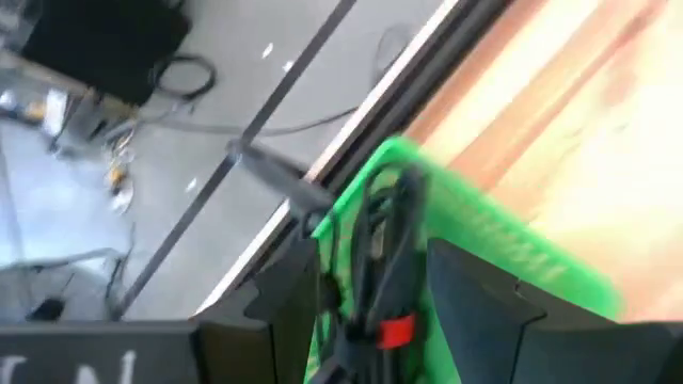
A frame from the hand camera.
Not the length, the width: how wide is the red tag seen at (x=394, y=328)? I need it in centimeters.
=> Approximately 1.6 centimeters
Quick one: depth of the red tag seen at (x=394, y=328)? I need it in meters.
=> Approximately 0.150 meters
